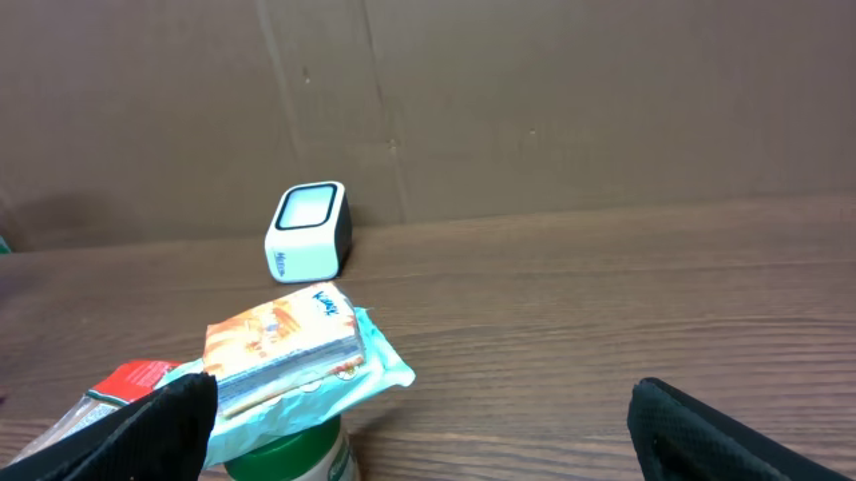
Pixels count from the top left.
The left/right displacement of the green-lidded jar at pixel (x=308, y=456) relative to the tool tip is 0.060 m left.
The left/right displacement of the white barcode scanner relative to the tool tip is 0.139 m left.
The approach depth from the fingertips to the green-lidded jar at pixel (x=308, y=456) is about 0.082 m.
